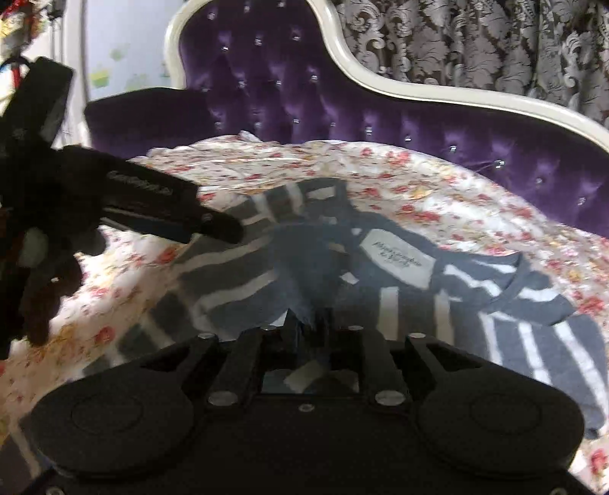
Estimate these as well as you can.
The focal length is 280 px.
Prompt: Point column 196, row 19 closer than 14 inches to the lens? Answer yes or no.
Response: no

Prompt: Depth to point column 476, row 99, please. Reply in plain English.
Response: Measured from the camera, point column 476, row 99 is 16.1 inches away.

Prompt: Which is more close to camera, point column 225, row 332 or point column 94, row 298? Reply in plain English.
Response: Between point column 225, row 332 and point column 94, row 298, the one closer to the camera is point column 225, row 332.

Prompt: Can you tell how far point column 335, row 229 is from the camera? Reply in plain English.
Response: The depth of point column 335, row 229 is 10.5 inches.

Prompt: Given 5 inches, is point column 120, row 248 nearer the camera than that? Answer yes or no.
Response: no

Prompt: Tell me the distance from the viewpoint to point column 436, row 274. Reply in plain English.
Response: The photo places point column 436, row 274 at a depth of 8.8 inches.

